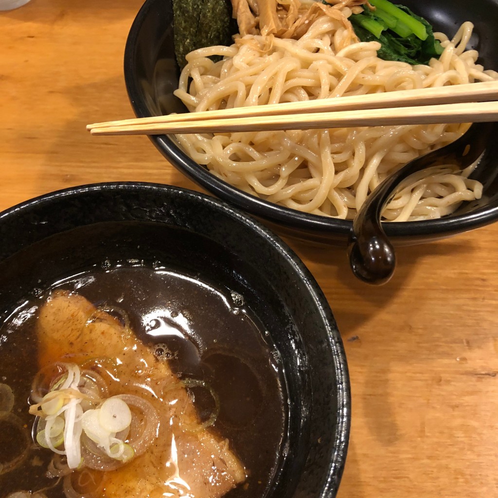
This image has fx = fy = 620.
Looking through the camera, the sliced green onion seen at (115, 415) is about 25.0 cm away.
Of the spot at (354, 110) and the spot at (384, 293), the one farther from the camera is the spot at (384, 293).
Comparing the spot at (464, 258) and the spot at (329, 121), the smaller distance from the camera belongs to the spot at (329, 121).
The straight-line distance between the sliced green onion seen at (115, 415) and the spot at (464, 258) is 19.9 cm.
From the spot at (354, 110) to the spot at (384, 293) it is 9.9 cm.
